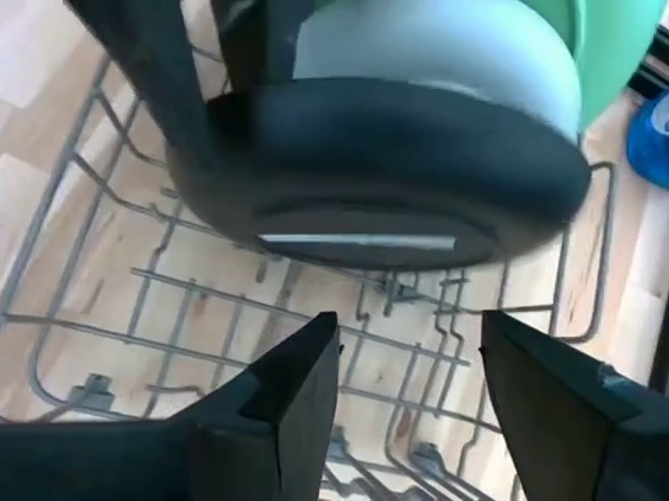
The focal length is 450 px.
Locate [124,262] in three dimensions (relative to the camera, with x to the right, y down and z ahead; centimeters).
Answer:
(-15.4, 0.9, 34.2)

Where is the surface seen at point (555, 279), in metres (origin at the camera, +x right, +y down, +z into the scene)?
(0.211, 0.027, 0.414)

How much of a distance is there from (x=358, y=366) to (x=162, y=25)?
0.292 m

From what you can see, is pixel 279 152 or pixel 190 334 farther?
pixel 190 334

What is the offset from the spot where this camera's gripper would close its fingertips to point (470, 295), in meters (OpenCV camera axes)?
(0.103, 0.021, 0.284)

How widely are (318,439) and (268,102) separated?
0.320ft

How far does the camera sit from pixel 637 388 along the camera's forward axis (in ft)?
0.207

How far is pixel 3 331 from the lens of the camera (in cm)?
32.1

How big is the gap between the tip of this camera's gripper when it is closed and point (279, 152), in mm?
68

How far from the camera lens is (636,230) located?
1.449ft

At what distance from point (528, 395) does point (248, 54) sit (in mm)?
143

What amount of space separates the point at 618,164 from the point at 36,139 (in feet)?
1.734

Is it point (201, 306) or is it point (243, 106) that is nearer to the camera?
point (243, 106)

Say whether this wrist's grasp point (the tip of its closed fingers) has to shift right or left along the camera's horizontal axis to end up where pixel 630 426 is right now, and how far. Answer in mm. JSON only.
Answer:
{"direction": "right", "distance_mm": 19}

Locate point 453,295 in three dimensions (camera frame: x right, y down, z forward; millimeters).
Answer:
(105, 40, 388)

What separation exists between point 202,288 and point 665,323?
1.454 feet

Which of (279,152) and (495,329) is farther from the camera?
(279,152)

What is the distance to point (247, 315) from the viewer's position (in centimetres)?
35.3

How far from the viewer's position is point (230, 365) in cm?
34.4

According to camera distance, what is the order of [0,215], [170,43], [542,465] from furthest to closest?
[0,215] → [170,43] → [542,465]

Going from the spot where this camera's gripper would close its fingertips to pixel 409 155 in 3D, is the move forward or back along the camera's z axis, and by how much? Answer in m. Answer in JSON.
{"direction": "forward", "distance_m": 0.023}

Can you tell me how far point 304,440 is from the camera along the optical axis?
0.074 m

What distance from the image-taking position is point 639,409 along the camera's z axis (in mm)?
57

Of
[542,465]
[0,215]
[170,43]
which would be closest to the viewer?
[542,465]

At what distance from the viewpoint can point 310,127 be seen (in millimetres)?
133

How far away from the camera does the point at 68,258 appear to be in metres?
0.334

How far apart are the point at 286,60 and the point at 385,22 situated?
45 millimetres
